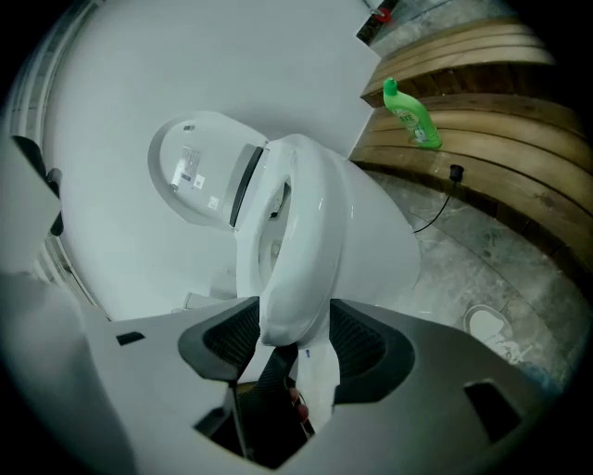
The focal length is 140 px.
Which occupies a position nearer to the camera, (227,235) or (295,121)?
(295,121)

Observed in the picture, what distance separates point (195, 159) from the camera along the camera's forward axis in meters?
0.483

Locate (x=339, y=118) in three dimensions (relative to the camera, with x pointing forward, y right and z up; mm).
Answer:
(513, 198, 525)

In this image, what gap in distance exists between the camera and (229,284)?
0.939 m

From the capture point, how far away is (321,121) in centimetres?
51.9

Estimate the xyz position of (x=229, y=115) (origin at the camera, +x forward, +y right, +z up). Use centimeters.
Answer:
(41.2, -25.5, 45.5)

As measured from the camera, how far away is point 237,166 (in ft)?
1.213

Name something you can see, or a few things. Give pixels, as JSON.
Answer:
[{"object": "seat", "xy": [296, 307]}]

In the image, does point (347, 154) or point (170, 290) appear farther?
point (170, 290)

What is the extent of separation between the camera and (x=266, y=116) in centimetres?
48.4

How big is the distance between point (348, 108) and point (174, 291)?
5.668ft

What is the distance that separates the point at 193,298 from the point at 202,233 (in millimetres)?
468

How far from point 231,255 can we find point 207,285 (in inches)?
14.81

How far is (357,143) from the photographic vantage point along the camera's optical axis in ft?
1.900

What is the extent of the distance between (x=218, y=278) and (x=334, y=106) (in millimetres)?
1224

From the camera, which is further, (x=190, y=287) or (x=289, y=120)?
(x=190, y=287)

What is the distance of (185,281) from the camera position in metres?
0.886

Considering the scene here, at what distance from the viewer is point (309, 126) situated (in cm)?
52.7
